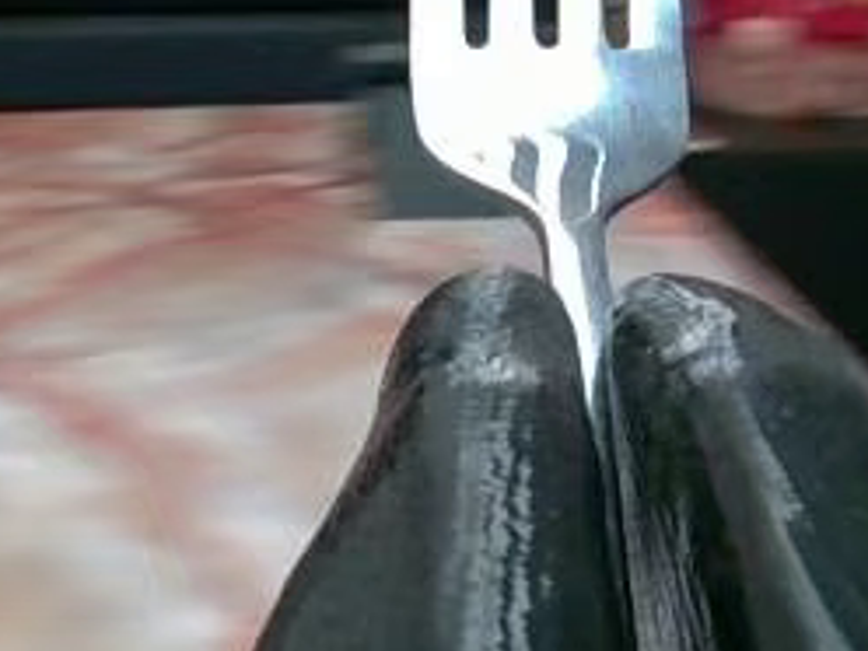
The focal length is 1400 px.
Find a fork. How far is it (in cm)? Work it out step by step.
Location: (572, 124)
Endpoints: (409, 63), (679, 49)
Apparent size = sqrt((679 - 409)^2 + (63 - 49)^2) = 270 px
True size ≈ 2.3 cm
Depth = focal length * true size / apparent size = 1400 * 2.3 / 270 = 11.9 cm
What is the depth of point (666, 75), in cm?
12.0
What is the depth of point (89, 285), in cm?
50.0
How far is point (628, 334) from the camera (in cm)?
8.7
